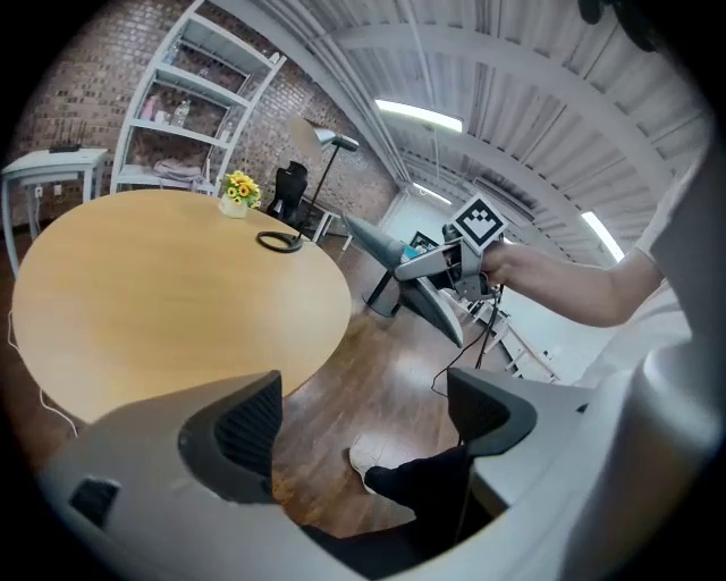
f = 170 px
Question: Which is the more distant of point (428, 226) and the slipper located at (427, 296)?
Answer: Point (428, 226).

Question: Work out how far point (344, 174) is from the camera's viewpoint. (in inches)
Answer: 134.9 inches.

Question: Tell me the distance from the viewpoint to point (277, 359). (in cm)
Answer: 26.4 centimetres.

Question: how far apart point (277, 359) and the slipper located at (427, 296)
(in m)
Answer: 0.271 metres.

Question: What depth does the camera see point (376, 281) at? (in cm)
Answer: 329.1 centimetres.

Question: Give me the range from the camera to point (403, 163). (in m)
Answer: 4.038 metres.

